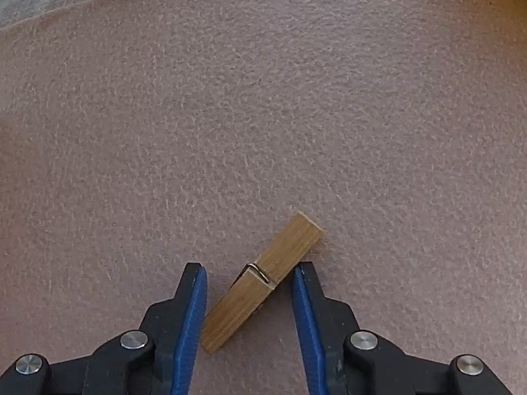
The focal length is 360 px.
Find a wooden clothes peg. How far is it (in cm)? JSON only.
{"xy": [263, 289], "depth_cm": 11.6}
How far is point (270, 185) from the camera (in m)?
0.14
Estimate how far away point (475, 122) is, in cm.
13.0
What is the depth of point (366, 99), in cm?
13.9
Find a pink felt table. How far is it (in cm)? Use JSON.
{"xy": [303, 99], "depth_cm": 14.2}
